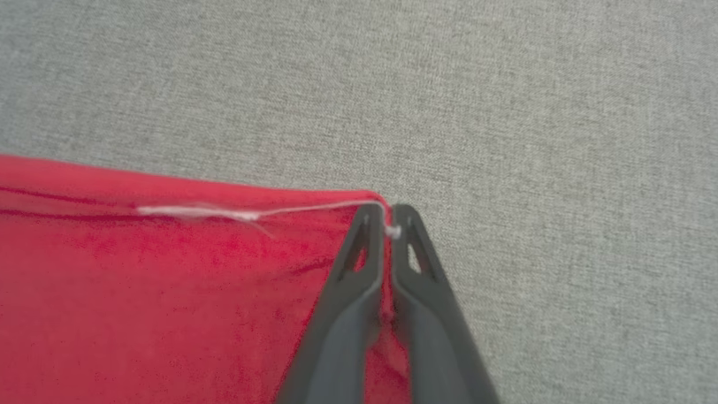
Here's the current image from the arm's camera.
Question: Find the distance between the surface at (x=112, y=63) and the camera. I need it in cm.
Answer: 17.5

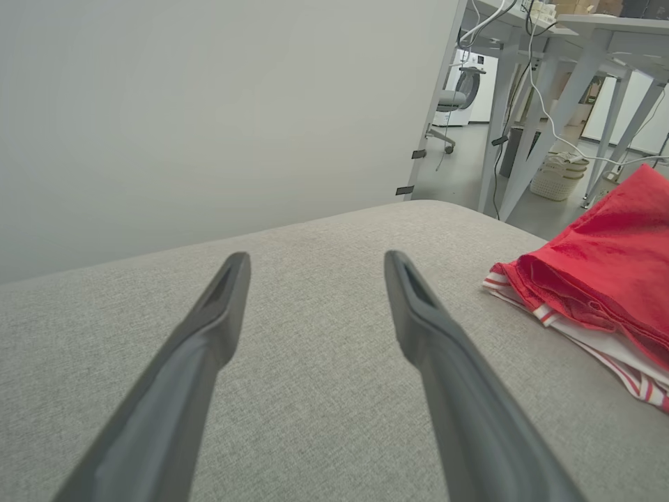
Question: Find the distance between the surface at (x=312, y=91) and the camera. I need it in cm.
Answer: 58.1

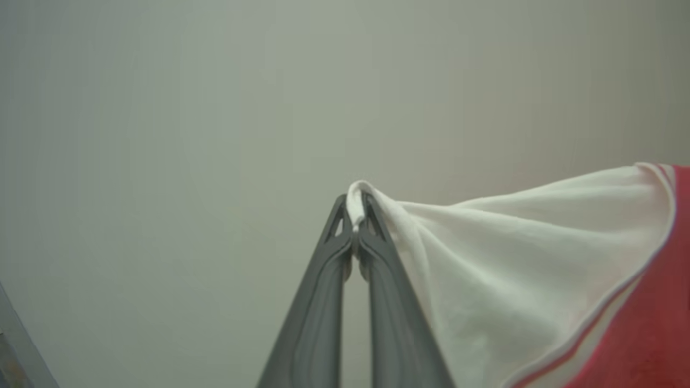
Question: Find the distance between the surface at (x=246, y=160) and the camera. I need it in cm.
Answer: 27.7

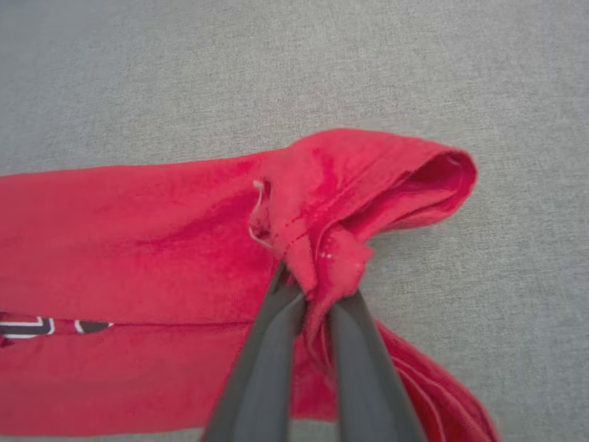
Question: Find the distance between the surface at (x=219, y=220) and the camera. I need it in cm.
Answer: 16.7

